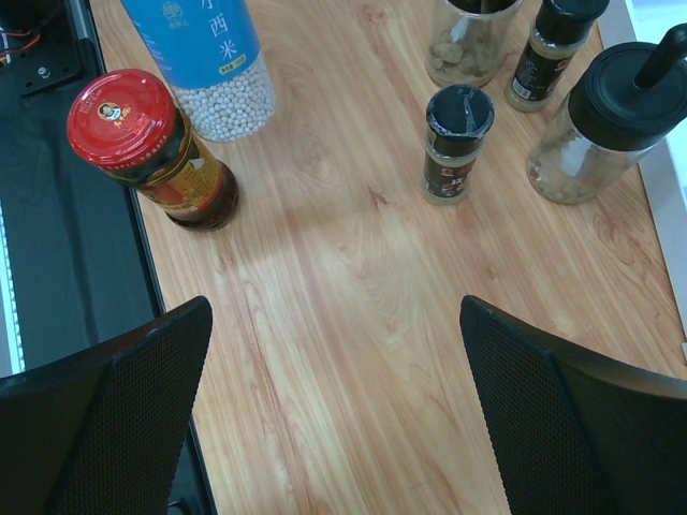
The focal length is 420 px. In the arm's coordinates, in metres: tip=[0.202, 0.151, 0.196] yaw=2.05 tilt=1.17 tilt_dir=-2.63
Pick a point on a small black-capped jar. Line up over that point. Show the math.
Small black-capped jar: at (462, 109)
Where the gripper would land: (357, 351)
Offset right in the image ~ 0.070 m
Offset up in the image ~ 0.135 m
Image right, in the arm's axes = (cos(yaw), sin(yaw)) = (cos(2.05), sin(2.05)) = (-0.461, 0.887)
Image up, in the arm's axes = (-sin(yaw), cos(yaw)) = (-0.887, -0.461)
Move = offset right * image right + offset up * image up = 0.070 * (-0.461, 0.887) + 0.135 * (-0.887, -0.461) = (-0.152, 0.000) m
New position = tip + move = (0.202, 0.151) + (-0.152, 0.000) = (0.050, 0.151) m
Distance to move = sqrt((-0.152)**2 + 0.000**2) = 0.152 m
Lined up before moving (within 0.02 m)? 0.152 >= 0.02, so no
